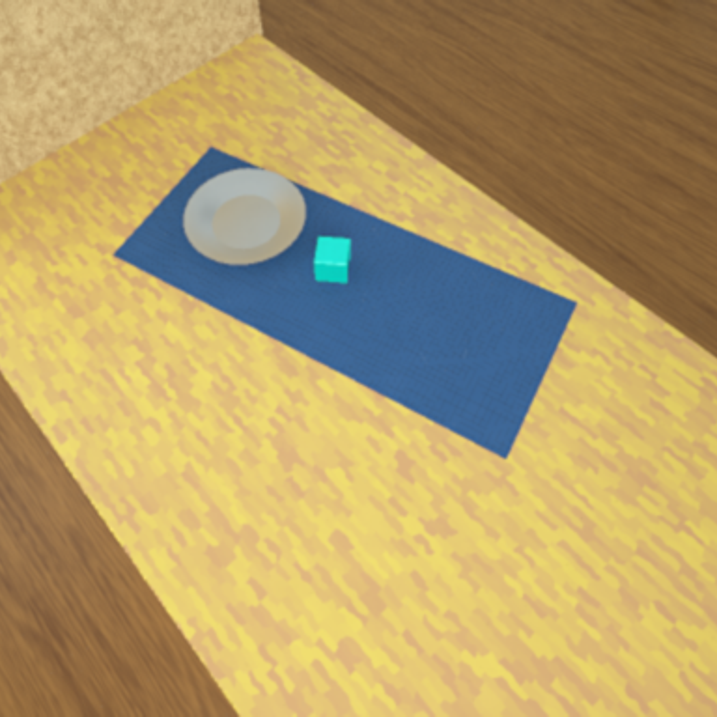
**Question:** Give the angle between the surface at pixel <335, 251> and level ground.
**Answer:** 0 deg

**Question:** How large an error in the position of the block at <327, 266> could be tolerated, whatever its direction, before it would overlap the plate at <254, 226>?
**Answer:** 3.9 centimetres

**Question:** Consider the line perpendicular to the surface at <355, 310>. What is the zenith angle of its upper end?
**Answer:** 0 deg

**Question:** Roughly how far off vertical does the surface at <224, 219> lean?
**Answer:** 90 deg

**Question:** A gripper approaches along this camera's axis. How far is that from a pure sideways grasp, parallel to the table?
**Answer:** 64 deg

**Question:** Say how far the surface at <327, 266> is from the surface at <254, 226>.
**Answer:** 16.2 centimetres

